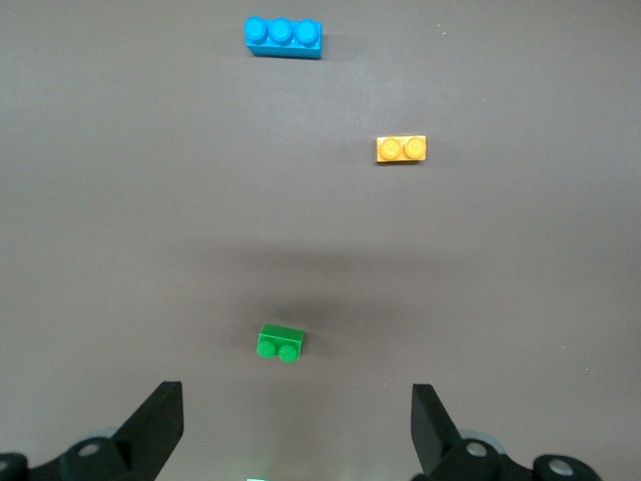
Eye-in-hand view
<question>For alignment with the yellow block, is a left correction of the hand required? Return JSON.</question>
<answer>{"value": false}</answer>
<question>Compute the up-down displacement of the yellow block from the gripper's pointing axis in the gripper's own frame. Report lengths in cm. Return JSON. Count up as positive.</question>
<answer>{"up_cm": 15.5}</answer>
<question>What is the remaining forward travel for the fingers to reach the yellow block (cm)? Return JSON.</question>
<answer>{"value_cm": 34.1}</answer>
